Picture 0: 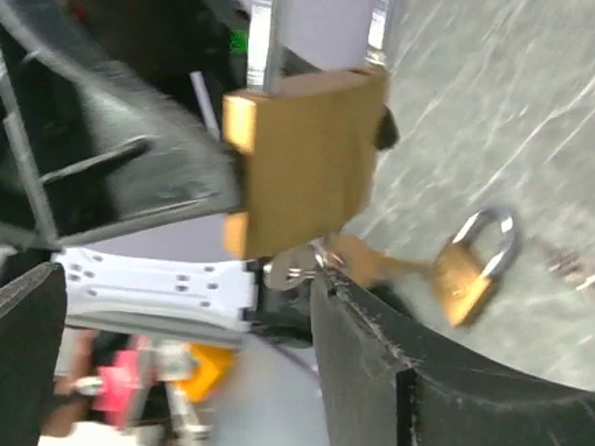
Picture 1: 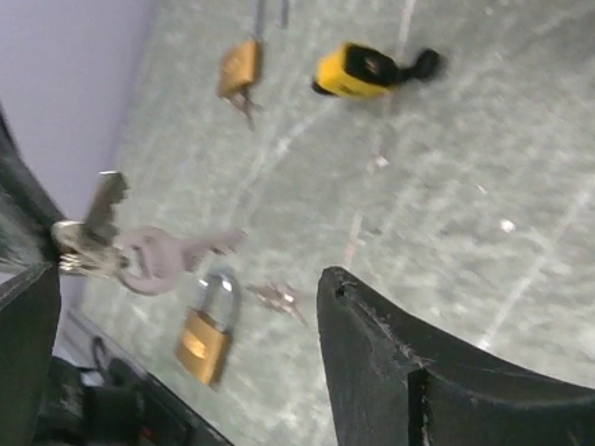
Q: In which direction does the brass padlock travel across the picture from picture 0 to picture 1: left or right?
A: left
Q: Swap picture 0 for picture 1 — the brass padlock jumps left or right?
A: left
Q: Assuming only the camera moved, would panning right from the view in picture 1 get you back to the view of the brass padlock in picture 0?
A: no
